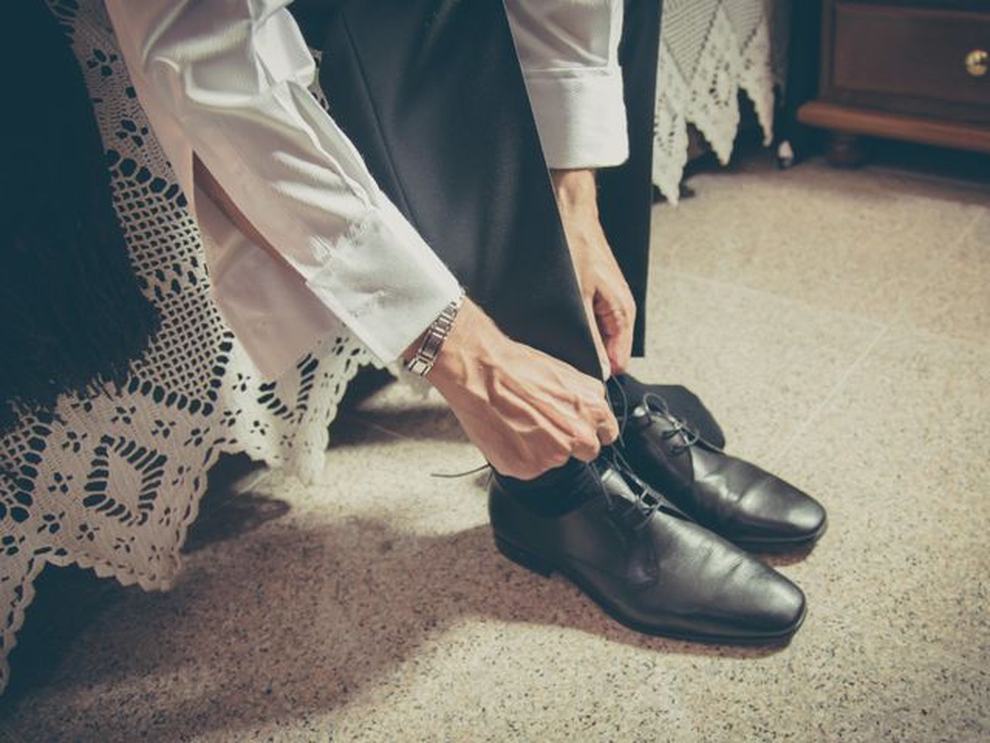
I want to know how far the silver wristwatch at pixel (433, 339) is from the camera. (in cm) Roughly 79 centimetres from the viewpoint.
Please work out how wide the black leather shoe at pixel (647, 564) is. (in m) Looks like 0.10 metres.
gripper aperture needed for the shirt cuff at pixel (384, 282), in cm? Approximately 8 centimetres.
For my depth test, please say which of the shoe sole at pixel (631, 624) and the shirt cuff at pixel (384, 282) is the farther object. It would be the shoe sole.
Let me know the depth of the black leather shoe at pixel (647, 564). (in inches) Depth: 36 inches.
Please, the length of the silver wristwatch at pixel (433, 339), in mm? Estimated 65 millimetres.
